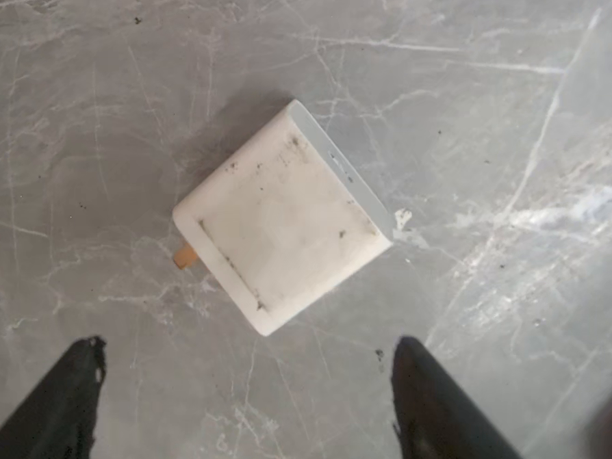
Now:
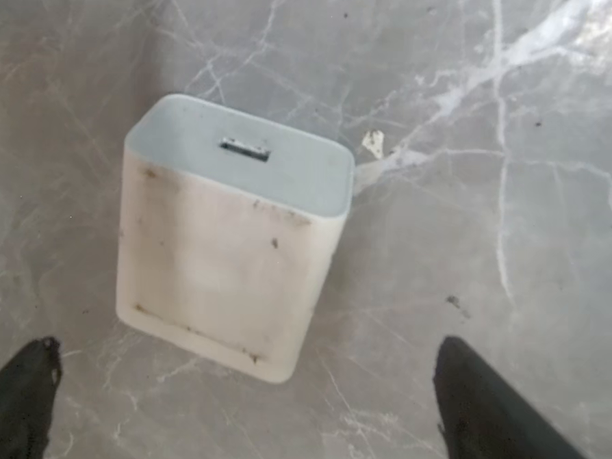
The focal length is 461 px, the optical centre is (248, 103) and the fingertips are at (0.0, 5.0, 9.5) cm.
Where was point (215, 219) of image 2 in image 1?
[314, 195]
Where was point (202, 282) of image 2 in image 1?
[268, 231]
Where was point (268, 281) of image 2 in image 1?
[316, 256]
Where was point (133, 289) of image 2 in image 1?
[209, 207]
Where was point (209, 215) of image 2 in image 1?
[312, 191]
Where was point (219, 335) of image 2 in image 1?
[247, 275]
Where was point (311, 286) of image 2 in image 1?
[340, 277]
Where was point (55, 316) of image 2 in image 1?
[50, 194]
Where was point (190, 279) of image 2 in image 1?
[262, 224]
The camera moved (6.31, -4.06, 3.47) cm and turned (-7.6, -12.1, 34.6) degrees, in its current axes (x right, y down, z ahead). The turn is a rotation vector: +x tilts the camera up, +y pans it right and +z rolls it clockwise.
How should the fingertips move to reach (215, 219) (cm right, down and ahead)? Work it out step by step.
Same point in image 1: (314, 195)
Lens distortion: small
Without the rotation = (314, 195) rotated by (7.6, 12.1, -34.6) degrees = (436, 54)
Shift in x = 436 - 215 = 221 px
Pixels from centre = 436 - 248 = 188 px
Depth = (focal length * move right - pixels from centre * move ahead) / shift = (461 * 6.31 - 188 * 3.47) / 221 = (2908.91 - 652.36) / 221 = 2256.55 / 221 = 10.2 cm
Right of the camera: about -0.7 cm
Down from the camera: about 2.4 cm
From the fingertips = (right, down, depth) - fingertips = (-0.7, 2.4, 10.2) - (0.0, 5.0, 9.5) = (-0.7, -2.6, 0.7) cm
Between the fingers? no
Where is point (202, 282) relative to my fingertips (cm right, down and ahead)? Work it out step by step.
Same point in image 1: (268, 231)
Lens distortion: small
Without the rotation = (268, 231) rotated by (7.6, 12.1, -34.6) degrees = (414, 111)
Shift in x = 414 - 202 = 212 px
Pixels from centre = 414 - 248 = 166 px
Depth = (focal length * move right - pixels from centre * move ahead) / shift = (461 * 6.31 - 166 * 3.47) / 212 = (2908.91 - 576.02) / 212 = 2332.89 / 212 = 11.0 cm
Right of the camera: about -1.1 cm
Down from the camera: about 4.0 cm
From the fingertips = (right, down, depth) - fingertips = (-1.1, 4.0, 11.0) - (0.0, 5.0, 9.5) = (-1.1, -1.0, 1.5) cm
Between the fingers? no
